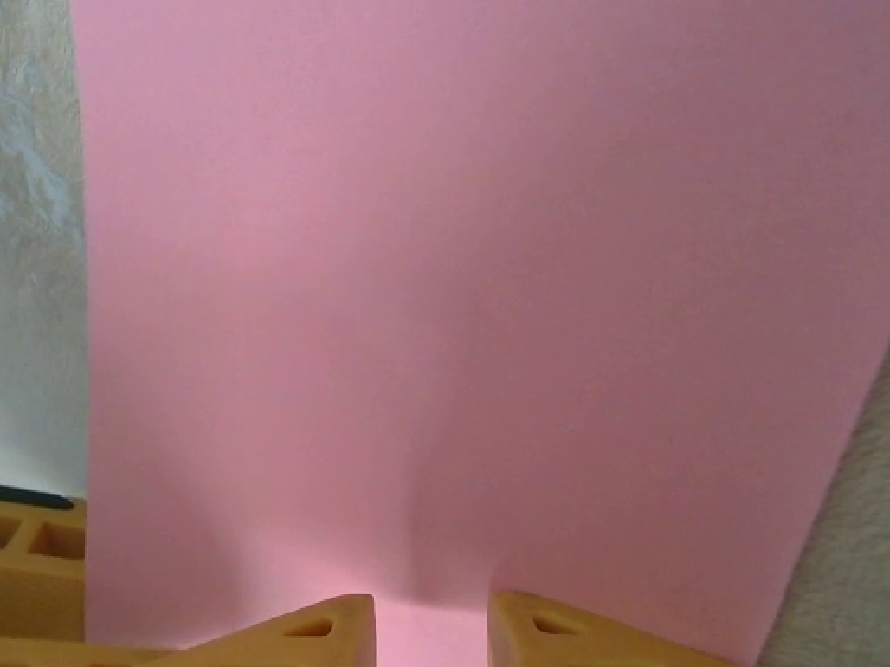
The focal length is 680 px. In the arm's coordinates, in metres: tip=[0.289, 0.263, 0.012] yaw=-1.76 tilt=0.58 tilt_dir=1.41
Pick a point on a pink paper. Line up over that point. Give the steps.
Pink paper: at (504, 274)
Spot straight below the gripper: (453, 604)
Gap right in the image ≈ 0.007 m
Gap up in the image ≈ 0.050 m
Image right, in the arm's axes = (cos(yaw), sin(yaw)) = (cos(-1.76), sin(-1.76)) = (-0.188, -0.982)
Image up, in the arm's axes = (-sin(yaw), cos(yaw)) = (0.982, -0.188)
Move = gap right * image right + gap up * image up = 0.007 * (-0.188, -0.982) + 0.050 * (0.982, -0.188) = (0.048, -0.016) m
Target = tip + move = (0.289, 0.263) + (0.048, -0.016) = (0.337, 0.247) m
Length of the move = sqrt(0.048^2 + (-0.016)^2) = 0.051 m
Lined up before moving (within 0.02 m)? 0.051 >= 0.02, so no
